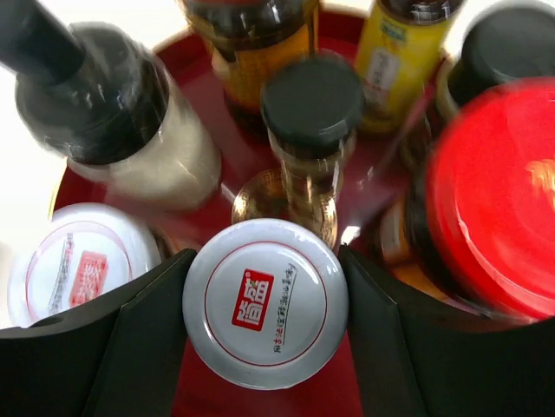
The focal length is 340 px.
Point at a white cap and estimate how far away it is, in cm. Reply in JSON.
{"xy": [266, 299], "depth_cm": 11.7}
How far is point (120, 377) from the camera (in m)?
0.079
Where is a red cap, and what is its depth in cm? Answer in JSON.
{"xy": [490, 190], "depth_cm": 8.6}
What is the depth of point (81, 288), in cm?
13.2
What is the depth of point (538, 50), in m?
0.124
